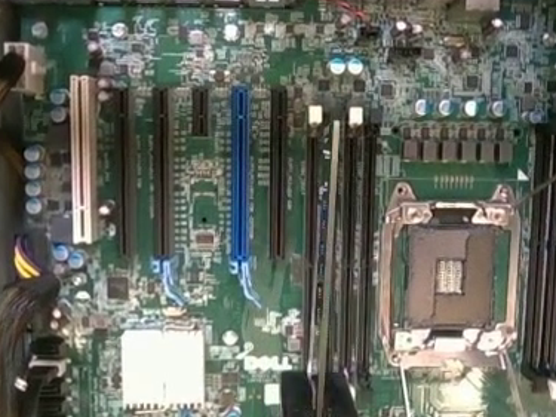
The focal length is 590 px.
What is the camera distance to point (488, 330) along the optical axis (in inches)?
12.86

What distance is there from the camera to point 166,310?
0.319 m

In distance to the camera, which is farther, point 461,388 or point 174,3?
point 461,388

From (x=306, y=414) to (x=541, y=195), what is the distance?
0.244 m

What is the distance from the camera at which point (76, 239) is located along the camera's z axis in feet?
0.987

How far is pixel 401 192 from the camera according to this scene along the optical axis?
319 mm

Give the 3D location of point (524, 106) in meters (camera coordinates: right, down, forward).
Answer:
(0.133, -0.055, 0.316)

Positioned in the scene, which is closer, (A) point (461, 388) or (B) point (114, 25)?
(B) point (114, 25)

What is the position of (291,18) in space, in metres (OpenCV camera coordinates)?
(0.007, -0.100, 0.309)

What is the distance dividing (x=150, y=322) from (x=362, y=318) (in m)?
0.117

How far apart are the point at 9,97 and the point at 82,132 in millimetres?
44

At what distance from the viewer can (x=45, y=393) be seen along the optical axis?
31.3 centimetres

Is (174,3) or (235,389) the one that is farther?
(235,389)

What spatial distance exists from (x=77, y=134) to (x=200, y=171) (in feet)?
0.216

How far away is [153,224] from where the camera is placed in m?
0.316

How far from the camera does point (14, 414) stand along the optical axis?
24.8 centimetres

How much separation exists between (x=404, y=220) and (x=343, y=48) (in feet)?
0.320

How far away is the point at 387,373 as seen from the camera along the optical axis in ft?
1.073

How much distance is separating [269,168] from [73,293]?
12.8 cm

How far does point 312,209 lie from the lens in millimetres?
317

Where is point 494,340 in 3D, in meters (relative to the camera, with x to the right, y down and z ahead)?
(0.121, 0.074, 0.327)
